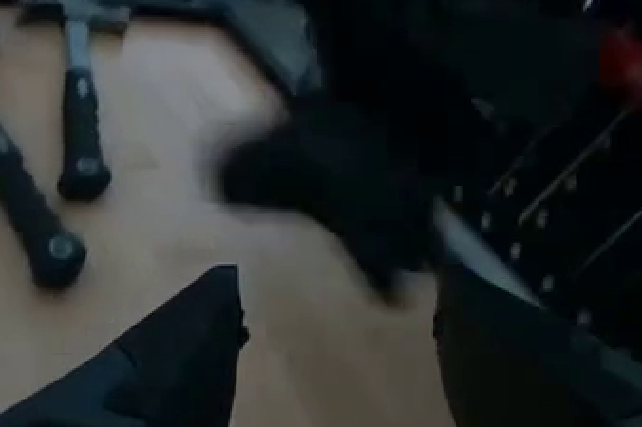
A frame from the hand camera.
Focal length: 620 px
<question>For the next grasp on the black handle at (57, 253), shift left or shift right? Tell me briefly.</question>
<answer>left</answer>
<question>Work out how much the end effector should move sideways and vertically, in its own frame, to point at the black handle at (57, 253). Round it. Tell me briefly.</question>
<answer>Move the gripper 13 cm left and 10 cm down.</answer>
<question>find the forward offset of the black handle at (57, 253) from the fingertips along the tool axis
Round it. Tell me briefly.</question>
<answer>Roughly 21 cm.</answer>
